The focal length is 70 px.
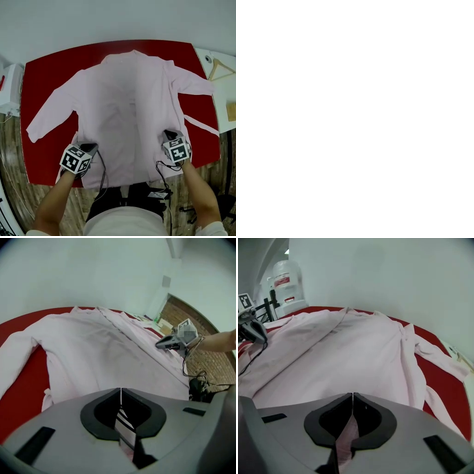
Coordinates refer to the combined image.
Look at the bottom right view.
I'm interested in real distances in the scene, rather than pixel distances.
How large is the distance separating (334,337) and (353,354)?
0.268 feet

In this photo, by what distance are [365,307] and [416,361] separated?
1.697 ft

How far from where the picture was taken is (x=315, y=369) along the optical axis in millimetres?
127

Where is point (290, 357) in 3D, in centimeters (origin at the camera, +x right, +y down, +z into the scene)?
(-15.6, 0.2, 14.2)

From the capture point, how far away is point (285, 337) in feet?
0.627

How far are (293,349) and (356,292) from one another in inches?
21.97

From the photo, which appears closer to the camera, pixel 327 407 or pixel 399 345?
pixel 327 407

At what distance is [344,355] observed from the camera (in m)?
0.151

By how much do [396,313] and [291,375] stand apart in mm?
612

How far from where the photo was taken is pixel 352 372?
0.127m

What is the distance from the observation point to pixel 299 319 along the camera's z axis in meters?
0.283

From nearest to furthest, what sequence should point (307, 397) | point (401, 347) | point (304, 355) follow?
point (307, 397), point (304, 355), point (401, 347)

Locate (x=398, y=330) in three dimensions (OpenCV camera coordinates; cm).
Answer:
(15.6, -9.4, 25.0)

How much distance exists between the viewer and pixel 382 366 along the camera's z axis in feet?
0.445

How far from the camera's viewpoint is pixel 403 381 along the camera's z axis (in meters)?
0.112

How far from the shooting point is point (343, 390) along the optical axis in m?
0.104

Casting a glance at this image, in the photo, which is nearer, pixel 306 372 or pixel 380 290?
pixel 306 372
